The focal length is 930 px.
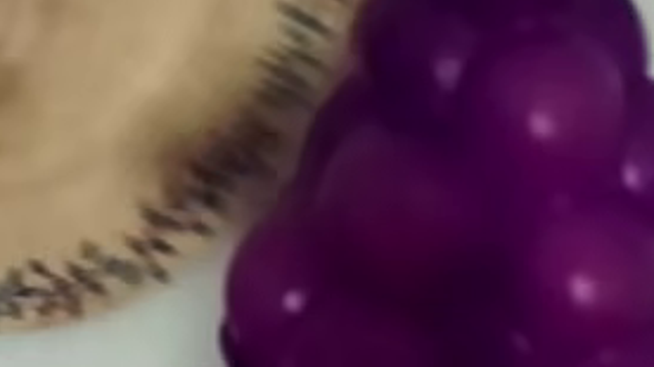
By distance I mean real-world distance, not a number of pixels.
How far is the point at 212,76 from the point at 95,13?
0.164 feet

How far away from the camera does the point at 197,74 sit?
0.313 meters

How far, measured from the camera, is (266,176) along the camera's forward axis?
308 mm

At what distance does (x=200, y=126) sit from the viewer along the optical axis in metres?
0.313

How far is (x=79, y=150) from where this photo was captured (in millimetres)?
321

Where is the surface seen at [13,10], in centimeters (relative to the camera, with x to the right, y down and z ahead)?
(-11.7, -6.3, 32.1)

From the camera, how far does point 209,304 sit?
327mm

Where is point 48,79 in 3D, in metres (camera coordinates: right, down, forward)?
(-0.101, -0.037, 0.322)

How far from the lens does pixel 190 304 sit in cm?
32.8

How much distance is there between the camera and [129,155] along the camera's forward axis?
1.044 feet

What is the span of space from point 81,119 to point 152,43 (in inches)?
1.47

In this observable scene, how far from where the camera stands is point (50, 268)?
322mm

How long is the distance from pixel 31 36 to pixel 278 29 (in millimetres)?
93

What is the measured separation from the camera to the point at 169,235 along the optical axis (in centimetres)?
31.5

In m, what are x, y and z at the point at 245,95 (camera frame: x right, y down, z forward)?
(-0.028, -0.029, 0.309)
